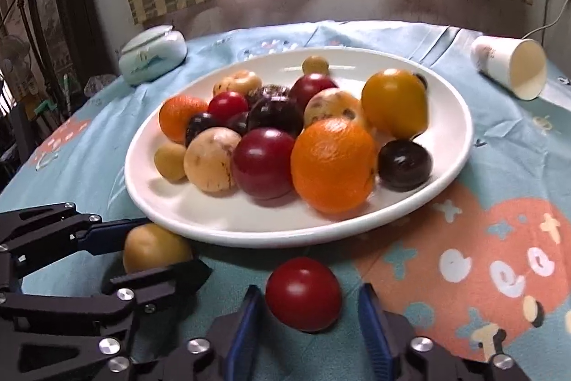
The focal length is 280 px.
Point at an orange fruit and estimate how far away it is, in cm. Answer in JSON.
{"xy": [336, 154], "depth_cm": 12.2}
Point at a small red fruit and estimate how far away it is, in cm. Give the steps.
Location: (303, 294)
Edge pixels: (269, 277), (340, 312)
Apparent span = √((340 − 269)² + (312 − 277)²) = 79 px
Actual span ≈ 3.2 cm
Depth = focal length × actual span / apparent span = 280 × 3.2 / 79 = 11.3 cm
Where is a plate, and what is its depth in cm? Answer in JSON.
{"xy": [232, 220], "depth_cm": 15.5}
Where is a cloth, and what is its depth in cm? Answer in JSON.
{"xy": [547, 251], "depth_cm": 11.5}
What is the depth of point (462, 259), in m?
0.126
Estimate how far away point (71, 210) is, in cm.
12.5
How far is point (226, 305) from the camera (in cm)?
12.8
